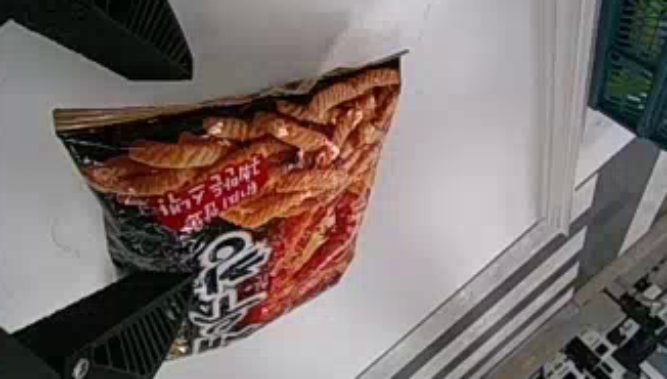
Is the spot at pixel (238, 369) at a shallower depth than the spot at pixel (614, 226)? yes
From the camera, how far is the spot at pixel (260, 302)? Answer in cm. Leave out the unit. 27.0
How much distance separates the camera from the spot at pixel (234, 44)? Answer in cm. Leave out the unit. 22.7
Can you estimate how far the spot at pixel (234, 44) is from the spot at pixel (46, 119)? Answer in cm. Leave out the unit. 9.3
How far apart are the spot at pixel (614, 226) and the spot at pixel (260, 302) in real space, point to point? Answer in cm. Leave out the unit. 522.2
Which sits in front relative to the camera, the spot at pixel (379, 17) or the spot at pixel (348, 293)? spot at pixel (379, 17)
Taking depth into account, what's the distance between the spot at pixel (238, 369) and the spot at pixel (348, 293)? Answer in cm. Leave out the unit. 12.9
